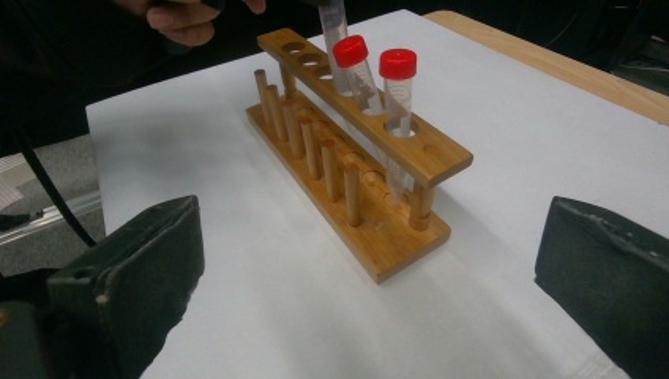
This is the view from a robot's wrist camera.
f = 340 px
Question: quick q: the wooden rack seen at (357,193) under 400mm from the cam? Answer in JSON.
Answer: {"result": true}

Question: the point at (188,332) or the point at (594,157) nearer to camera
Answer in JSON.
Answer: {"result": "point at (188,332)"}

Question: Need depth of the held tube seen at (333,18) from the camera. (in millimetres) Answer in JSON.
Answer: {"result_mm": 216}

